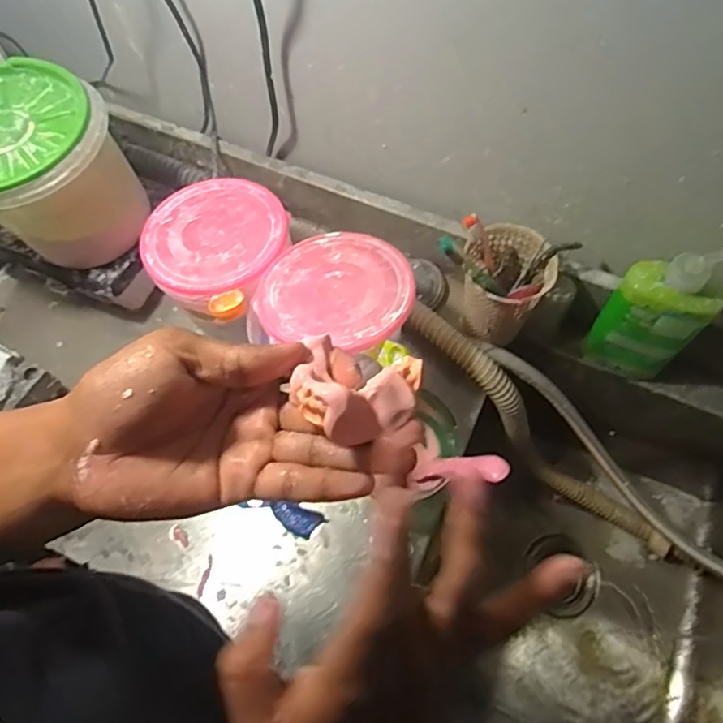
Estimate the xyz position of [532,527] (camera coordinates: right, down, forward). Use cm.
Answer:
(27.0, 25.4, 89.0)

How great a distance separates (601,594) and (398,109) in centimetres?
74.5

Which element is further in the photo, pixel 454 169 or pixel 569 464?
pixel 569 464

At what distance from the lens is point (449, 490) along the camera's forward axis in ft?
0.820

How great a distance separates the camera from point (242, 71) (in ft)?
2.105

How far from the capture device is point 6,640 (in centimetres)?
32.5

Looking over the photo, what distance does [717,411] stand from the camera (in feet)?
2.114

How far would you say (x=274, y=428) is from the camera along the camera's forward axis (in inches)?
11.85

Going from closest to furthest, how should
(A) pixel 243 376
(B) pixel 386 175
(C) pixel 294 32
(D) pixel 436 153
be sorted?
(A) pixel 243 376
(C) pixel 294 32
(D) pixel 436 153
(B) pixel 386 175

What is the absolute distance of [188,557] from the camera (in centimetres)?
63.7

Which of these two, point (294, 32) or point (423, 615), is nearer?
point (423, 615)

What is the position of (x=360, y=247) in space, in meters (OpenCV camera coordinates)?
(0.000, -0.124, 0.590)

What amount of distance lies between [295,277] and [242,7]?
0.305 metres

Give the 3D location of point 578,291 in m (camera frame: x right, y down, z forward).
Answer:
(0.254, -0.083, 0.631)

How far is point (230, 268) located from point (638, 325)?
0.432 m

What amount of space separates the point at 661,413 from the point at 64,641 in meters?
0.662

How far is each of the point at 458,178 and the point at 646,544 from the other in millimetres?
625

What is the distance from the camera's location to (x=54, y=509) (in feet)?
0.959

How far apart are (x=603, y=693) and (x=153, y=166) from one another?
96.5cm

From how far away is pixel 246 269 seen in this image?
585mm

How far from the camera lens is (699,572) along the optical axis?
2.733 ft

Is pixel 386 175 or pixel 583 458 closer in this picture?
pixel 386 175

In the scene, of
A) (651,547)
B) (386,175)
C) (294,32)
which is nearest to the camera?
(294,32)
